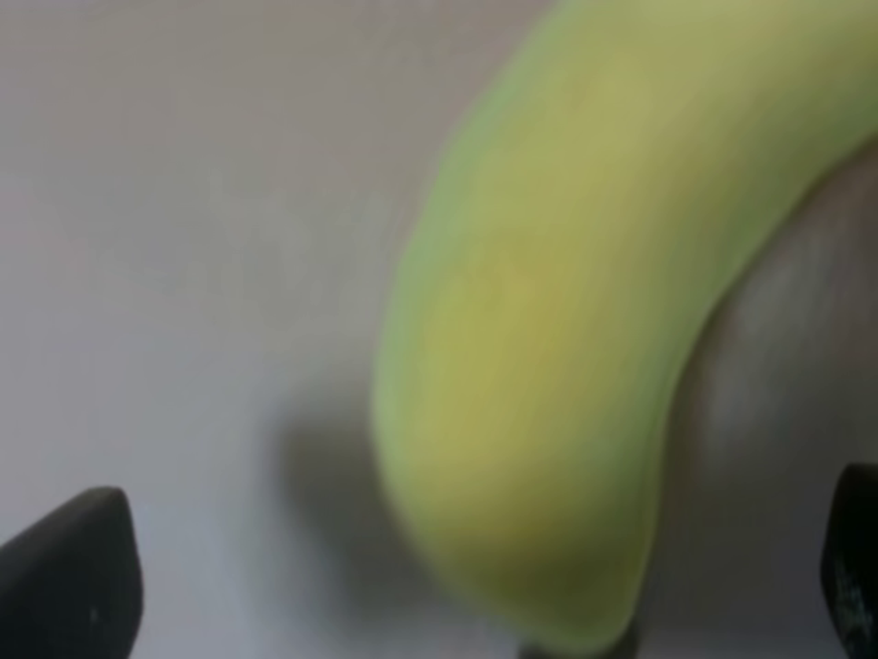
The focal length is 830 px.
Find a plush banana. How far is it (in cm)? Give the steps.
Position in the image: (650, 136)
Opposite edges: (436, 186), (704, 321)
Size in the image = √((704 − 436)² + (321 − 186)²) = 300 px
Real size ≈ 5.6 cm
Distance = focal length × real size / size in the image = 830 × 5.6 / 300 = 15.5 cm
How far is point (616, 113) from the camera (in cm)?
14.3
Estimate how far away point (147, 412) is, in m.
0.168
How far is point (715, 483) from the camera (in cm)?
16.5
